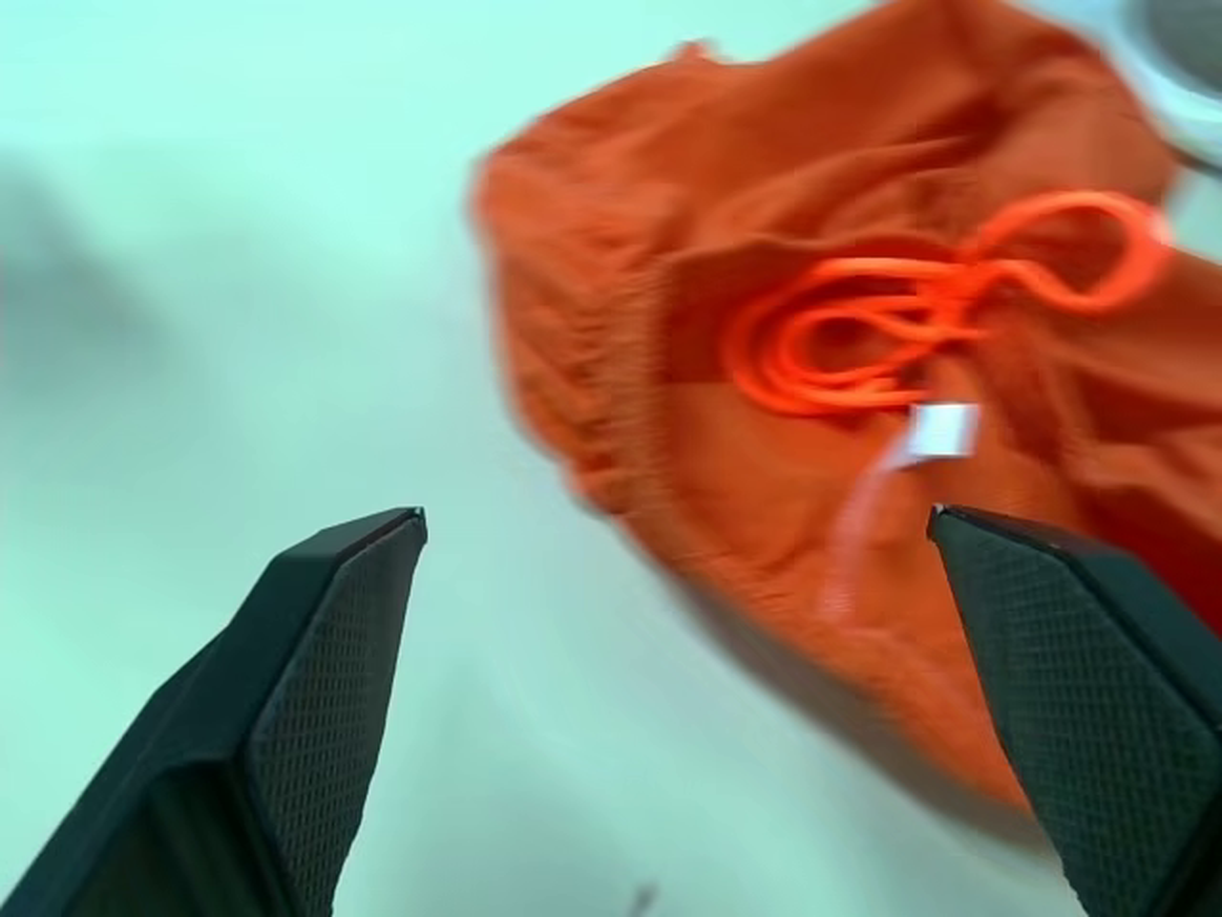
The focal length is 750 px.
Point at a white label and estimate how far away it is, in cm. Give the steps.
Location: (938, 430)
Edge pixels: (904, 434), (976, 434)
Apparent size = 976 - 904 = 72 px
True size: about 1.9 cm
Depth = focal length * true size / apparent size = 750 * 1.9 / 72 = 19.8 cm
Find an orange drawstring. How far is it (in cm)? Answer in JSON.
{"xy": [900, 318], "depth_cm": 19.6}
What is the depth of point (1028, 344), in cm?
18.2
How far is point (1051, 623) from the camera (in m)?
0.077
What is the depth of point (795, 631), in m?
0.140
